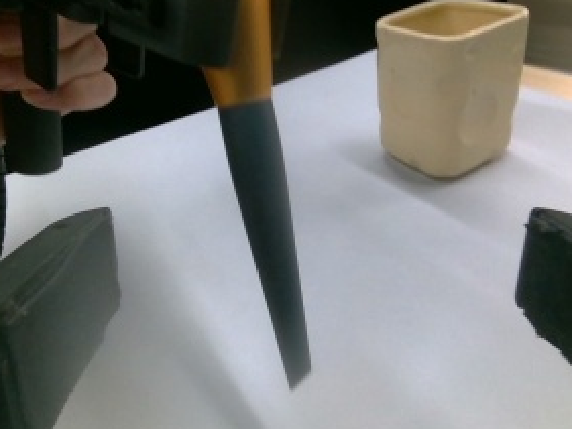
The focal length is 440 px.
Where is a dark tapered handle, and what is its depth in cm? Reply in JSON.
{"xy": [31, 123], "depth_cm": 20.0}
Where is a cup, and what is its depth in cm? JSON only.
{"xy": [450, 39], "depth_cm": 27.0}
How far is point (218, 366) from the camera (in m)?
0.231
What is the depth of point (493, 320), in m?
0.227
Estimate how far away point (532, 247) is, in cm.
8.7
